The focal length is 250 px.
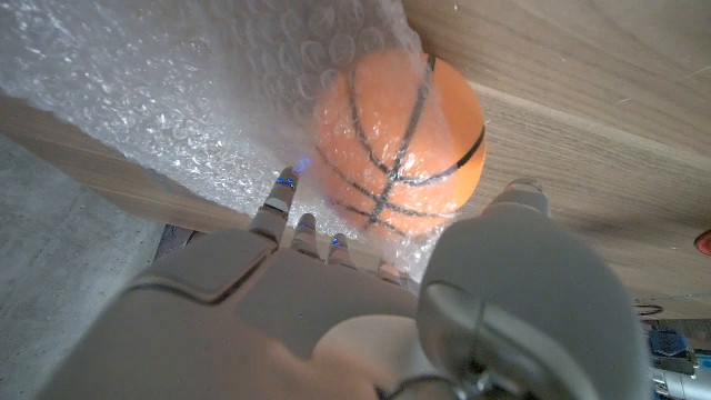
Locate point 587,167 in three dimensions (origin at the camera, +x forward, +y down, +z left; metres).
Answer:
(0.242, -0.038, -0.223)

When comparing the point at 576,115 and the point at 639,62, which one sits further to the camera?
the point at 576,115

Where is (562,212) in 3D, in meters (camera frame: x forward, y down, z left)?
(0.317, 0.005, -0.260)

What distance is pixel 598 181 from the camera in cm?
25.8

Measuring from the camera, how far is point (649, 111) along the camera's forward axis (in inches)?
7.24

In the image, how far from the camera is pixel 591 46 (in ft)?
0.50

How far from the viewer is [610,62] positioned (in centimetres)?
16.0

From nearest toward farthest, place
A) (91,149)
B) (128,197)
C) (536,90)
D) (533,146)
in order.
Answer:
(536,90) < (533,146) < (91,149) < (128,197)

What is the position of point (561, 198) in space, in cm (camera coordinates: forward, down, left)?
(29.0, -1.1, -23.7)

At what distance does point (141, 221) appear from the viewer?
26.32 inches

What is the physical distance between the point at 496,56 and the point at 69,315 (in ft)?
2.97

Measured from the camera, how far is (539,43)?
0.514ft

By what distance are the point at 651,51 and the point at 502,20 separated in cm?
9.4

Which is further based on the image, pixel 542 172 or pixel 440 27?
pixel 542 172

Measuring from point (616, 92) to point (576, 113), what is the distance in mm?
23

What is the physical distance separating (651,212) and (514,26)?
0.30 meters

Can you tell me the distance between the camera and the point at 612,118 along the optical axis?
193mm

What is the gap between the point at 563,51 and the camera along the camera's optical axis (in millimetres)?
158

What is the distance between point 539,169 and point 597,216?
0.439ft

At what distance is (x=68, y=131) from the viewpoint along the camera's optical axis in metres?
0.34

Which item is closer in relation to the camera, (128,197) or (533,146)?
(533,146)

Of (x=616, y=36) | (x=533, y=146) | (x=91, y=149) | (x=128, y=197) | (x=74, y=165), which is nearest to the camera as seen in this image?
(x=616, y=36)

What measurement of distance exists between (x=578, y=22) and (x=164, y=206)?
690mm
